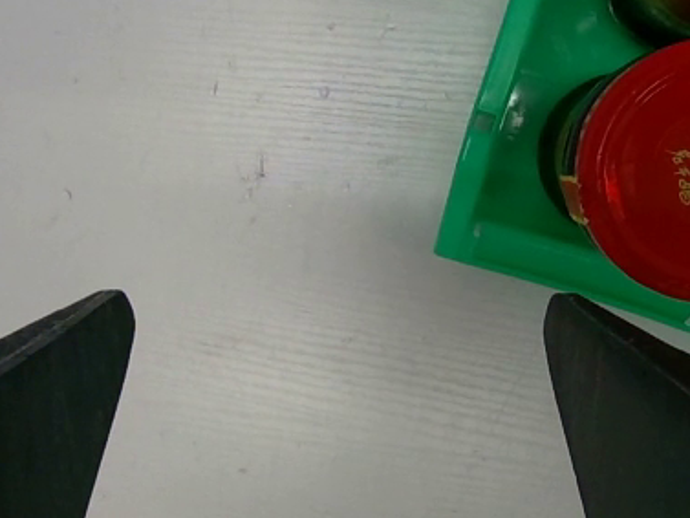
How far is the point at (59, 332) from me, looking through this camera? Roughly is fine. Looks like 12 centimeters.
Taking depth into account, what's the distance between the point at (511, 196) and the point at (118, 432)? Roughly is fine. ~22 centimeters
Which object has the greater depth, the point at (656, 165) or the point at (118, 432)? the point at (118, 432)
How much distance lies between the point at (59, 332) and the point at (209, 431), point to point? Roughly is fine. That's roughly 25 centimeters.
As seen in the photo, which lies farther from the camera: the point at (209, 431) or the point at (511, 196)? The point at (209, 431).
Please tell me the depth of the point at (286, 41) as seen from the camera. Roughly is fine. Looks like 32 centimeters.
